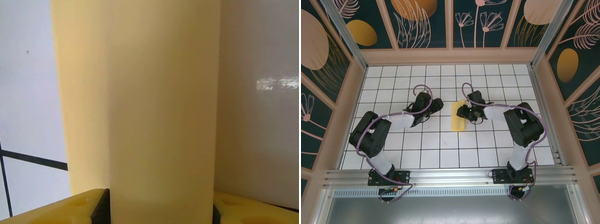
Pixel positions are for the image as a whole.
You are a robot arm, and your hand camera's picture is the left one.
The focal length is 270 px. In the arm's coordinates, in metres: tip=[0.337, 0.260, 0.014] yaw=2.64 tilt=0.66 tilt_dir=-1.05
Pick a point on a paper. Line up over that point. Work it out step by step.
Paper: pixel (150, 73)
Spot straight below the gripper: (155, 201)
Error right in the image ≈ 0.009 m
Error up in the image ≈ 0.045 m
Image right, in the arm's axes = (cos(yaw), sin(yaw)) = (cos(2.64), sin(2.64)) = (-0.877, 0.481)
Image up, in the arm's axes = (-sin(yaw), cos(yaw)) = (-0.481, -0.877)
Move = error right · image right + error up · image up = 0.009 · (-0.877, 0.481) + 0.045 · (-0.481, -0.877) = (-0.030, -0.035) m
New position = tip + move = (0.337, 0.260) + (-0.030, -0.035) = (0.307, 0.225) m
Distance to move = √((-0.030)² + (-0.035)²) = 0.046 m
Lined up before the move (within 0.02 m)? 0.046 ≥ 0.02, so no
